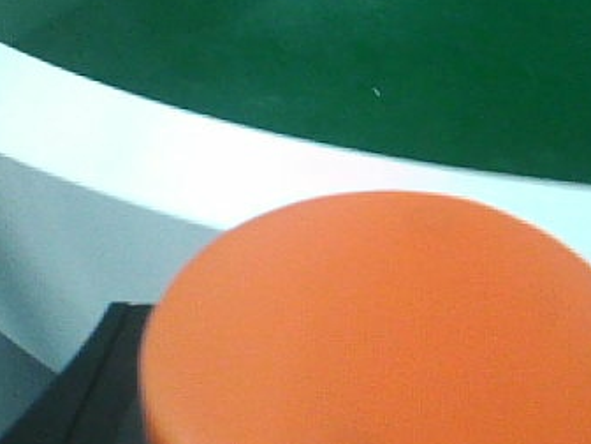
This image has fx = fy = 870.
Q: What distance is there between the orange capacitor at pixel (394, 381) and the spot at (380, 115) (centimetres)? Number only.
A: 39.5
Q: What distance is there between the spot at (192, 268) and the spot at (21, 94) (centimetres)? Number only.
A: 36.0
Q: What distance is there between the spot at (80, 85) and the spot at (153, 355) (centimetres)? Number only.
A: 36.2
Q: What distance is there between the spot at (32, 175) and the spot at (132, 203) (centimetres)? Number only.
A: 5.8
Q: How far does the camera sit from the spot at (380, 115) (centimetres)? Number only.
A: 46.5
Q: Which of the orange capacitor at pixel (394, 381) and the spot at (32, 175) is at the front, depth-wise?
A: orange capacitor at pixel (394, 381)
